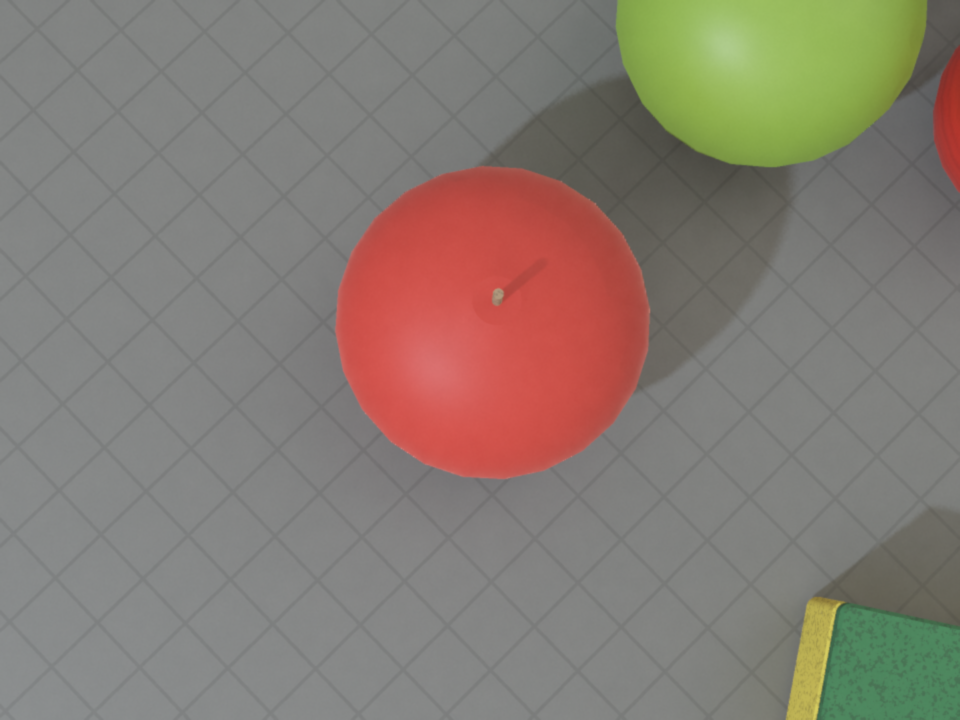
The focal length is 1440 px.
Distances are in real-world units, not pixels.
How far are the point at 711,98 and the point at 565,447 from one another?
0.097 metres

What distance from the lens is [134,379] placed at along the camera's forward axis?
16.49 inches

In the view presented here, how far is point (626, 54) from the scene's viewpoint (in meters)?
0.390

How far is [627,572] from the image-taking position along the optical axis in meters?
0.415

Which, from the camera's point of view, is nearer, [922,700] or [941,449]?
[922,700]

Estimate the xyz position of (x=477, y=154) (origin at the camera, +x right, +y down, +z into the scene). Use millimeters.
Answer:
(-1, -61, 428)

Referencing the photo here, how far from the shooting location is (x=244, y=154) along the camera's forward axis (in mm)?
427

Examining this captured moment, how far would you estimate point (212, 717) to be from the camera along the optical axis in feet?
1.340

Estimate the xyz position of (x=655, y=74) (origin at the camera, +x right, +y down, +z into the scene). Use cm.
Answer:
(4.6, -7.5, 37.9)

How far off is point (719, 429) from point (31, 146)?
0.718 feet

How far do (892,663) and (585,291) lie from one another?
128mm

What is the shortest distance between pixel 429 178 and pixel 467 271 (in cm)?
8.7

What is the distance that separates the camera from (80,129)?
0.427 meters

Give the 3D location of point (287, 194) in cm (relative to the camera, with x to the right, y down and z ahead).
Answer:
(-5.7, -4.9, 42.6)

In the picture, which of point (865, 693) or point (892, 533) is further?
point (892, 533)

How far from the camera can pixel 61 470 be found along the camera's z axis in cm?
41.5

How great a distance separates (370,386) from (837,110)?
0.139 metres

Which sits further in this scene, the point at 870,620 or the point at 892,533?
the point at 892,533

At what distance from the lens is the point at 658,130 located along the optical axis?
43.0 cm

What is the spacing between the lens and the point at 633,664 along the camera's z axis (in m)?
0.412

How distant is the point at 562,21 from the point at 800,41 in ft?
0.314
